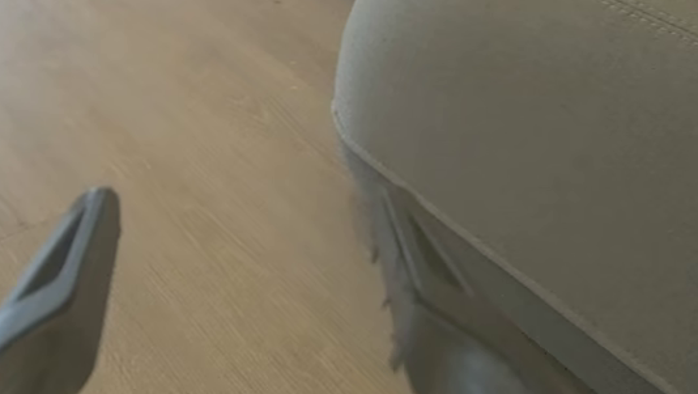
farther one between pixel x=537, y=173 and the grey seat at x=672, y=134: pixel x=537, y=173
line length the grey seat at x=672, y=134 to pixel x=360, y=280 (centimetres): 33.5
distance between pixel x=226, y=172 and pixel x=528, y=139 (centimetres): 37.6
